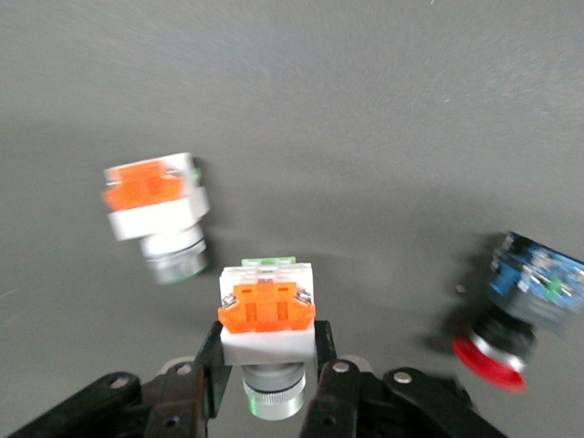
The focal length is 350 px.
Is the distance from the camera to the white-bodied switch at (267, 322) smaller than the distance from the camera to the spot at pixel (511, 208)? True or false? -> true
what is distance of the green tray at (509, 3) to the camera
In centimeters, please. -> green tray not found
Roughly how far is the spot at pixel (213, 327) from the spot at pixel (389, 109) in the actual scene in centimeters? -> ~13.4 centimeters
